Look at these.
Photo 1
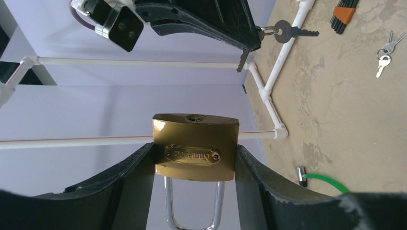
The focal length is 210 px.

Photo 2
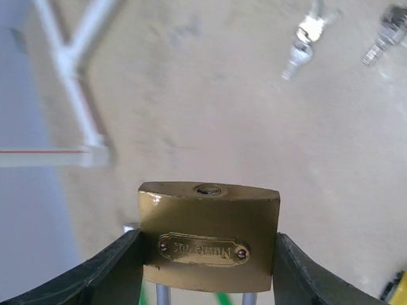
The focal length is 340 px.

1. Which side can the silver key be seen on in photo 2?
right
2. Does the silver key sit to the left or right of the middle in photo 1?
right
